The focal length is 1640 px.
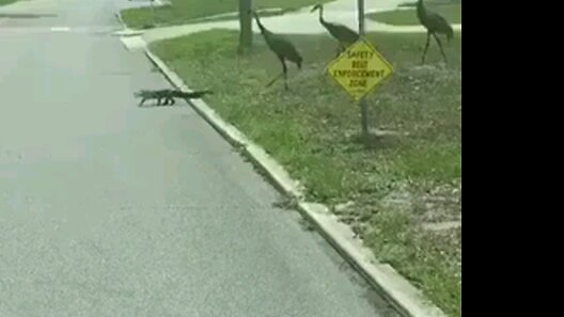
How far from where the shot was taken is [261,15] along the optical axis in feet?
79.7

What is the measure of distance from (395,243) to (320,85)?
9.85 m

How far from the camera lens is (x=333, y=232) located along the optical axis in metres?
10.1

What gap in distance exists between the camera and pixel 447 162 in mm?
12508

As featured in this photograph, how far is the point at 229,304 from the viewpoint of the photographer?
8016 millimetres

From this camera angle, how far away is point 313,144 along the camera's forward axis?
1419 centimetres

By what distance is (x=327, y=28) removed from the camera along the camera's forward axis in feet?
52.5

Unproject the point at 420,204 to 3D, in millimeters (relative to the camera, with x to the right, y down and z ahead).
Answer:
(919, 307, 11031)

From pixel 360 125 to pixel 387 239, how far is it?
559 centimetres

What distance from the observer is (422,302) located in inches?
314

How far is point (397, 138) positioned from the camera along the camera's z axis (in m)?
13.9

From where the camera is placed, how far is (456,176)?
12051 mm

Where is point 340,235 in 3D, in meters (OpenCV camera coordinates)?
(0.35, 0.47, 9.96)

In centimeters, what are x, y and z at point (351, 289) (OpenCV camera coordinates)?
(36, 68, 854)
